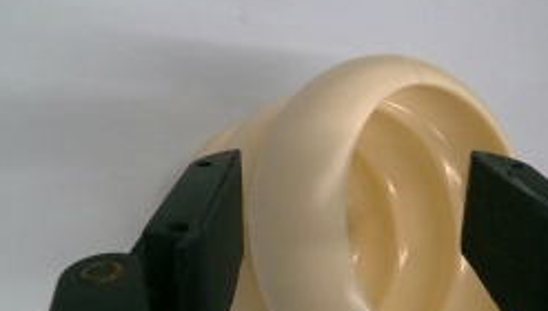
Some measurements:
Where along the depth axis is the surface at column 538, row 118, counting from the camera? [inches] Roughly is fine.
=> I'd say 14 inches.
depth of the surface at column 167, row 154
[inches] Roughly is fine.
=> That's 8 inches.
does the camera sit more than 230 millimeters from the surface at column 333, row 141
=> No
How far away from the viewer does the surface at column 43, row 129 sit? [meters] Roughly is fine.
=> 0.18 meters, roughly.
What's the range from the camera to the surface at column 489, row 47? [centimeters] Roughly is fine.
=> About 33 centimeters from the camera.
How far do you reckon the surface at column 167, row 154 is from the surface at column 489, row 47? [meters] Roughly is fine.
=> Just about 0.25 meters.
